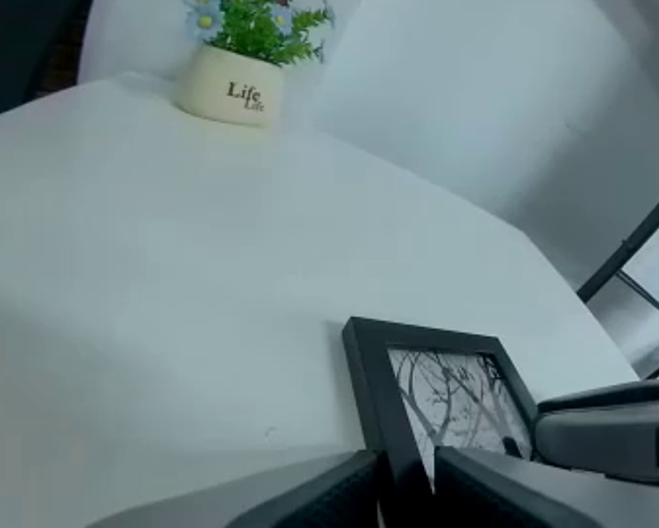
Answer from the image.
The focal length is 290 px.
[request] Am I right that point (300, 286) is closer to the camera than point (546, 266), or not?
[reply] Yes
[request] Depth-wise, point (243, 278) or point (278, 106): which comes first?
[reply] point (243, 278)
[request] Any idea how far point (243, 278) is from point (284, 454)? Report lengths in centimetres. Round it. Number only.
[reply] 9
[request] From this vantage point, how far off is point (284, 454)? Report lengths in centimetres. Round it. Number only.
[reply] 9
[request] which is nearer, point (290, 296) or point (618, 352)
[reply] point (290, 296)
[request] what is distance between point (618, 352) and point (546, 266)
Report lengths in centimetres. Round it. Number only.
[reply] 21
